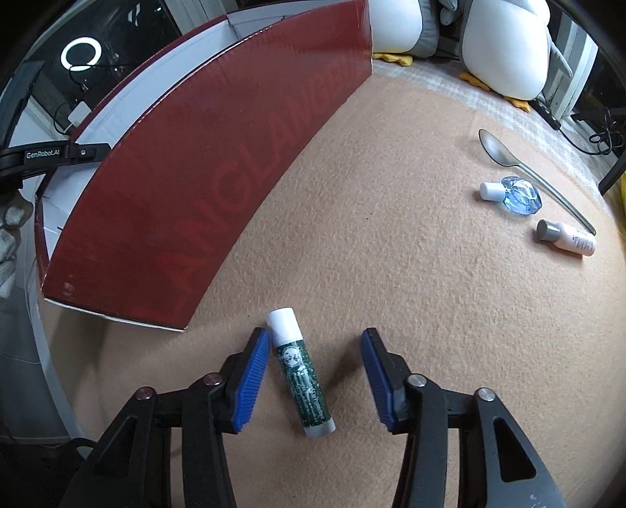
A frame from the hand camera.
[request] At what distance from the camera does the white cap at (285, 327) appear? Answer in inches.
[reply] The distance from the camera to the white cap at (285, 327) is 4.7 in.
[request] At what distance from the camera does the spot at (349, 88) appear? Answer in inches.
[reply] The distance from the camera to the spot at (349, 88) is 7.0 in.
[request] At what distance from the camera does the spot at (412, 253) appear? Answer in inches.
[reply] The distance from the camera to the spot at (412, 253) is 5.3 in.
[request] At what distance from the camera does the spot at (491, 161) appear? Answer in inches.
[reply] The distance from the camera to the spot at (491, 161) is 5.8 in.
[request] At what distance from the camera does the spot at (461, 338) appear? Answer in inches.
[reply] The distance from the camera to the spot at (461, 338) is 4.5 in.
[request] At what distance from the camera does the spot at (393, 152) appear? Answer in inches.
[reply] The distance from the camera to the spot at (393, 152) is 6.3 in.
